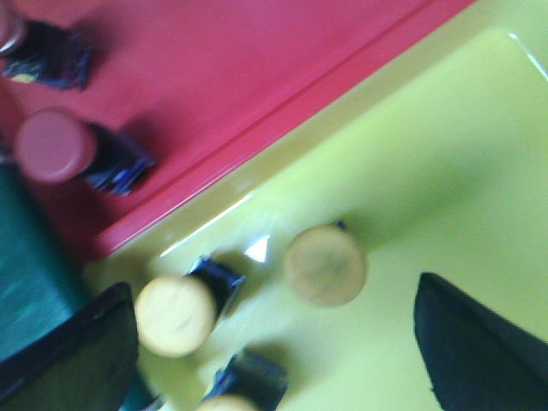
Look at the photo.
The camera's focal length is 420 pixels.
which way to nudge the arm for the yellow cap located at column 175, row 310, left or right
left
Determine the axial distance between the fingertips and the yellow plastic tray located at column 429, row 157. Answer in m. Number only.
0.157
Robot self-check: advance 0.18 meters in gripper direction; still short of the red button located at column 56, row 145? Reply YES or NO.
NO
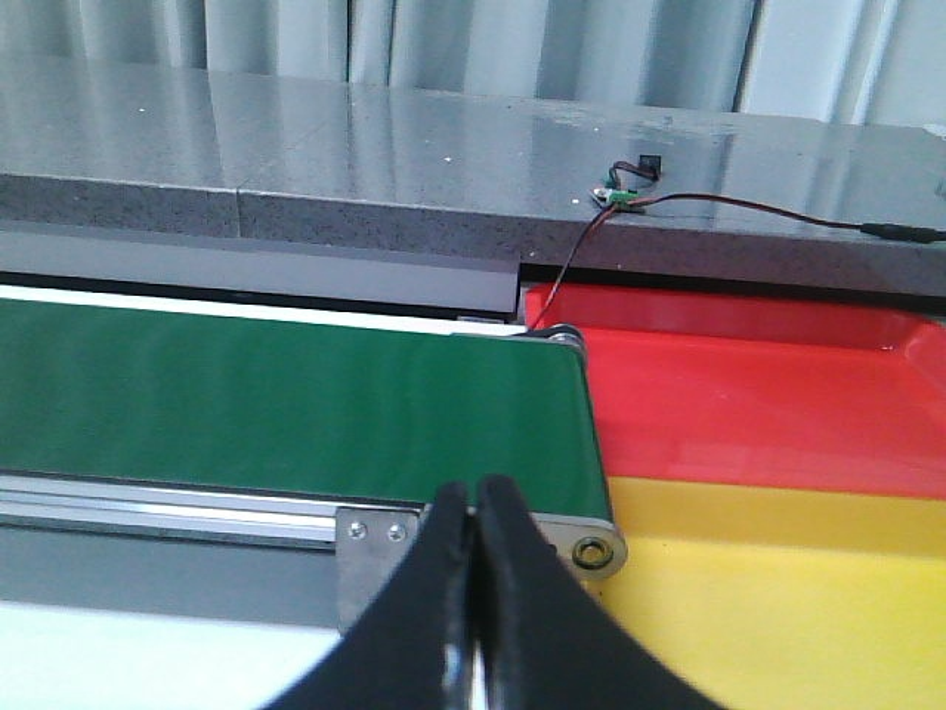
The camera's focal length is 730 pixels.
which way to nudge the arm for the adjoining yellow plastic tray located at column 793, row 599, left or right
right
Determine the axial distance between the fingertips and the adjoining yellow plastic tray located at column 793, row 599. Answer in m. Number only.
0.183
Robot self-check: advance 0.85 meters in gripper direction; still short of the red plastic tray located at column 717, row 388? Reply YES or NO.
NO
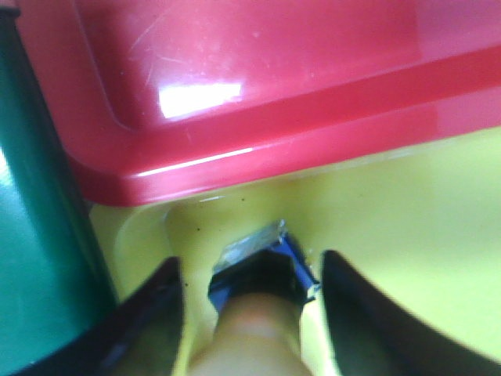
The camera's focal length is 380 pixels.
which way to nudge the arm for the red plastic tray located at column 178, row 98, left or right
left
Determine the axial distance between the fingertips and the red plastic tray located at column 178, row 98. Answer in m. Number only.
0.069
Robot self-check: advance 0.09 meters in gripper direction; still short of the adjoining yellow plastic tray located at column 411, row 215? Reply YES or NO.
NO
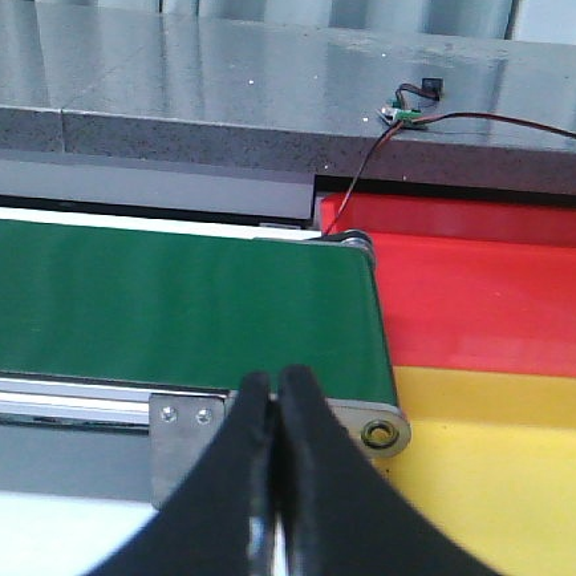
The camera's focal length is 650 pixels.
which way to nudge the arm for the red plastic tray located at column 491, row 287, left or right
right
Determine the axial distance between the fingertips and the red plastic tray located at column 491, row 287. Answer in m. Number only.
0.384
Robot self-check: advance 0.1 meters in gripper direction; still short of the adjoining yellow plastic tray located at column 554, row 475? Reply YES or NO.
YES
